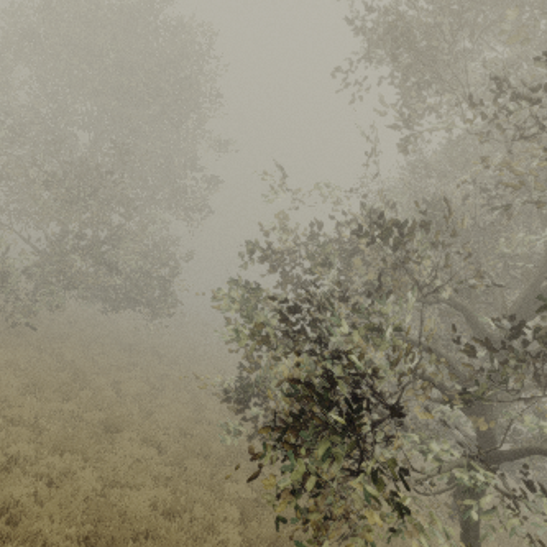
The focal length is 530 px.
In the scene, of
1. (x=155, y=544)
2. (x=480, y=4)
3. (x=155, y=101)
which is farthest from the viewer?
(x=155, y=101)

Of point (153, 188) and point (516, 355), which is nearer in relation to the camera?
point (516, 355)

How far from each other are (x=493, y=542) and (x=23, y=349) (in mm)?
16410

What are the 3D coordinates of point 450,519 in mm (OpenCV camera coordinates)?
(5194, 7143, 15500)

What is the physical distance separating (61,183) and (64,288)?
4.26 meters

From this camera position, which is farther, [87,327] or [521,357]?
[87,327]

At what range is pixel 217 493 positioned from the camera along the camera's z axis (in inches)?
462

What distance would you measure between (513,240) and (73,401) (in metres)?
11.6

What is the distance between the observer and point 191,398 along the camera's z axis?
20132 millimetres

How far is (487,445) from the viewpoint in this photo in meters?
10.1

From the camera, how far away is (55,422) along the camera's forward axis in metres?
13.4

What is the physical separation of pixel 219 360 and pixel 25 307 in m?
12.8

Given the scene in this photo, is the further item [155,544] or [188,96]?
[188,96]

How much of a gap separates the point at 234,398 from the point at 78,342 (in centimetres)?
1324

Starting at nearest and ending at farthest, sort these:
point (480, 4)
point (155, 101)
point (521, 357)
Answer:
point (521, 357) → point (480, 4) → point (155, 101)

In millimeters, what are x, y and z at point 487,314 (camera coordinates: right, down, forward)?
(5404, 1005, 13174)

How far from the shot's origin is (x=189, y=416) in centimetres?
1619

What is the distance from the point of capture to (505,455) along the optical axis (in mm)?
9421

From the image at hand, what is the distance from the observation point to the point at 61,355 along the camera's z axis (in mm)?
19007

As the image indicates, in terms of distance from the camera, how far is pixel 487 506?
1753 centimetres

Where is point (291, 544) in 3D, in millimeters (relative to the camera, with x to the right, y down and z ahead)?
(362, 5175, 10311)

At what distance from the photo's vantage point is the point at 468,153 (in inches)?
602
